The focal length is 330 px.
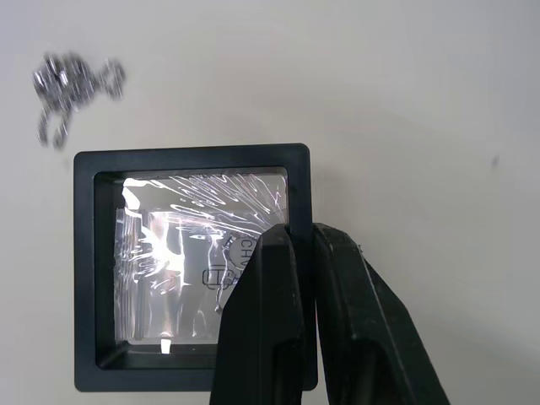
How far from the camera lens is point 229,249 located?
3.88 inches

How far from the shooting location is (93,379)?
8.9 centimetres

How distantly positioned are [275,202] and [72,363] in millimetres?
95

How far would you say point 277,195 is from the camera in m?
0.099

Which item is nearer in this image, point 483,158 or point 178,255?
point 178,255

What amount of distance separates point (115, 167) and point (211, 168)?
2.7 cm

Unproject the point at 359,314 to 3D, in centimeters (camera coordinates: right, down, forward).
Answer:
(1.6, 2.0, 6.0)

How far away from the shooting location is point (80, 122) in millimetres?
155

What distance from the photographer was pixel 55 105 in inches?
6.22

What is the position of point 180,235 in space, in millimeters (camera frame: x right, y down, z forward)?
(-27, 10, 99)

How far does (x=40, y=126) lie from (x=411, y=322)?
0.578 ft

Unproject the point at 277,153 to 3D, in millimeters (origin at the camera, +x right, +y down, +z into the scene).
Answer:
(2, -14, 93)

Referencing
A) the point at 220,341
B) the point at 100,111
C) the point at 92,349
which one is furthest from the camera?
the point at 100,111

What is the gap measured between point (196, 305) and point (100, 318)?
0.026 meters

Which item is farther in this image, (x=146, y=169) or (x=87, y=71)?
(x=87, y=71)

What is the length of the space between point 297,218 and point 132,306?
0.055m

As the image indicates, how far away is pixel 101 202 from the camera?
96 mm

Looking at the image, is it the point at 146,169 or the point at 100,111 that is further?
the point at 100,111

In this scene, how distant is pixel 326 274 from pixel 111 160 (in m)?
0.066

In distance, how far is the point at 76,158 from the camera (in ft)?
0.304

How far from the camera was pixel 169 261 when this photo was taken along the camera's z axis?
3.87 inches

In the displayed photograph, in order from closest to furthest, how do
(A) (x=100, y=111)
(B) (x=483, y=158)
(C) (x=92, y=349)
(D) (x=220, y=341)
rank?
(D) (x=220, y=341) → (C) (x=92, y=349) → (B) (x=483, y=158) → (A) (x=100, y=111)

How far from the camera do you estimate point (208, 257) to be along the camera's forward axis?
9.8 cm
